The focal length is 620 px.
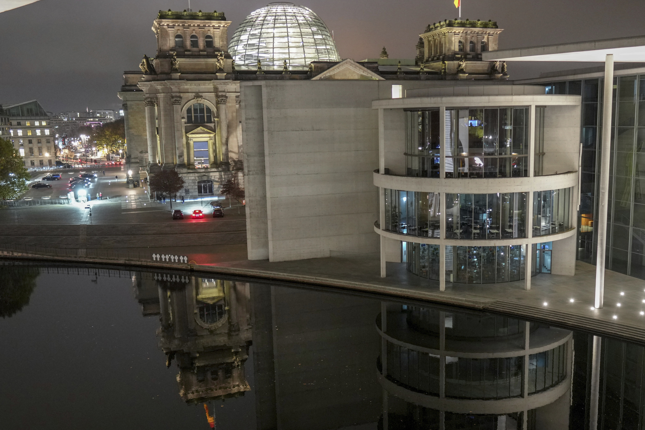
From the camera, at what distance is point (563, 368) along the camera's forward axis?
21.9 m

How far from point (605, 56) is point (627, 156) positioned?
9.59 m

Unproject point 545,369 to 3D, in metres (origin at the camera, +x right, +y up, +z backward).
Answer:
(8.10, -5.62, -21.94)

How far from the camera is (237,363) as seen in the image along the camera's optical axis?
79.1 ft

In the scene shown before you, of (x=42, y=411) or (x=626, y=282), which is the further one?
(x=626, y=282)

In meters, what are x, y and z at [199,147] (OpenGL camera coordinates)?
(-15.45, 8.51, -81.25)

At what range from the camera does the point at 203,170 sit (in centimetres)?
7867

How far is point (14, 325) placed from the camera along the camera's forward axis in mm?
29875

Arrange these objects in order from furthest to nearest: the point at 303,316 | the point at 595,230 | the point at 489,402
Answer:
the point at 595,230 → the point at 303,316 → the point at 489,402

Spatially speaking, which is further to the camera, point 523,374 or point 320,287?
point 320,287

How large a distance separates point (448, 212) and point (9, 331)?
21.3 m

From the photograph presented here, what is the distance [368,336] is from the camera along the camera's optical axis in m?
26.0

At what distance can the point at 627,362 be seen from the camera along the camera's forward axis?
21805 millimetres

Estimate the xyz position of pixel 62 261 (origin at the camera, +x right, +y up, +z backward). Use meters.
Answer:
(-17.49, -3.16, -43.58)

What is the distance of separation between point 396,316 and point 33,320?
1720 centimetres

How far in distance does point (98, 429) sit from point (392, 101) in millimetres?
21248

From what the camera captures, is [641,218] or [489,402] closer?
[489,402]

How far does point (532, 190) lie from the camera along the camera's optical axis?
98.1 feet

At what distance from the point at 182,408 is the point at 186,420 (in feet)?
2.96

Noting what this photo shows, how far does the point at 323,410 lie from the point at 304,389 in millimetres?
1685

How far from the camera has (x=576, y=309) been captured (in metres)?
26.4

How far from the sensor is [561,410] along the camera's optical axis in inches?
753

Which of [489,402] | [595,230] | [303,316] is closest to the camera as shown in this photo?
[489,402]
